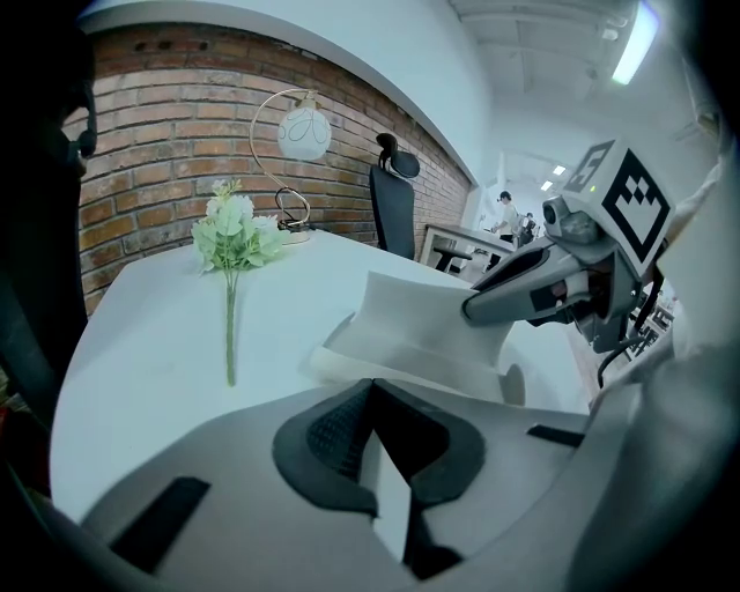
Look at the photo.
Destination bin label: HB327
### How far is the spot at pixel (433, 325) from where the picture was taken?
15.6 centimeters.

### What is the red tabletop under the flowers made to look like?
The tabletop is white, not red.

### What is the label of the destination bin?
HB327

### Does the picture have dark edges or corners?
Yes, the corners are dark.

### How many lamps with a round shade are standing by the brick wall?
There is one lamp with a round shade.

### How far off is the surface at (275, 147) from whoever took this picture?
43.9 centimeters.

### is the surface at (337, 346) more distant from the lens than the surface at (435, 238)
No.

